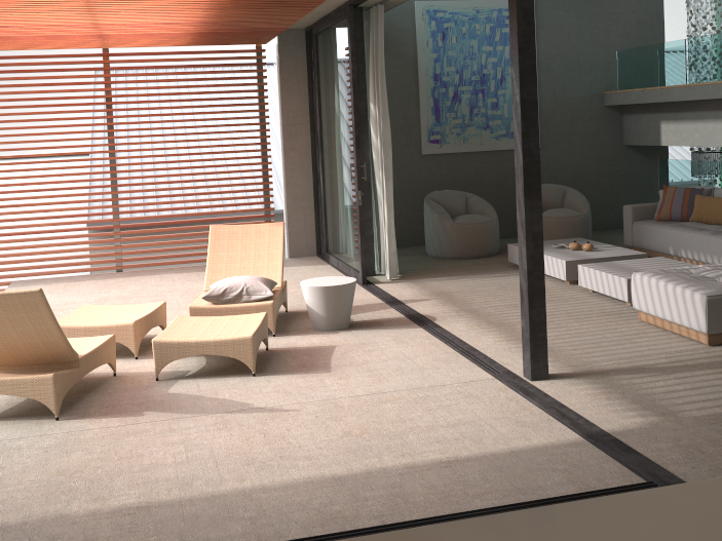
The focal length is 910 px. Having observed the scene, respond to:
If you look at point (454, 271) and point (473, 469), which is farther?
point (454, 271)

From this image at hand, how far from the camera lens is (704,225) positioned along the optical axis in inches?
388

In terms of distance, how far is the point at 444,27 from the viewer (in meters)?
11.9

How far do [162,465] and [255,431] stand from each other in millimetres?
615

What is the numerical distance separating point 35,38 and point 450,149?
5.43 m

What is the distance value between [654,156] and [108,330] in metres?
8.80

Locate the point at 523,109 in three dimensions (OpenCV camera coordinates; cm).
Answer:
(101, -100, 557)

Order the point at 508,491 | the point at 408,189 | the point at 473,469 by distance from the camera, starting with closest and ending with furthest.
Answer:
the point at 508,491 → the point at 473,469 → the point at 408,189

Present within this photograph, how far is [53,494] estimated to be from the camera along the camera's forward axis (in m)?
4.51

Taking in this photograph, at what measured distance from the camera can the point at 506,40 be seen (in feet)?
39.8

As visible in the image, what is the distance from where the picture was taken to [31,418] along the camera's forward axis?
18.7ft

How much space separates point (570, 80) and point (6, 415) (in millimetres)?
9117

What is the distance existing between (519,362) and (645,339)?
111cm

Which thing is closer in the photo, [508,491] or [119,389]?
[508,491]

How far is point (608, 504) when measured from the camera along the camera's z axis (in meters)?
1.85

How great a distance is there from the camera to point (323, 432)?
5162 mm

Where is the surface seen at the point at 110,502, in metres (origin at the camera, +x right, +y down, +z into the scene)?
(-1.16, 1.07, 4.38)

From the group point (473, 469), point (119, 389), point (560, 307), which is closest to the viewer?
point (473, 469)

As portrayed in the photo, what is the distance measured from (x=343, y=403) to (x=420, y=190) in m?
6.84

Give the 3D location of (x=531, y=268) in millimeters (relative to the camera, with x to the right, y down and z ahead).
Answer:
(1074, -15, 5728)

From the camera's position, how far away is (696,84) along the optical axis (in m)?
10.4

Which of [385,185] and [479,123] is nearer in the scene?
[385,185]

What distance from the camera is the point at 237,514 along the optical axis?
4.16 meters
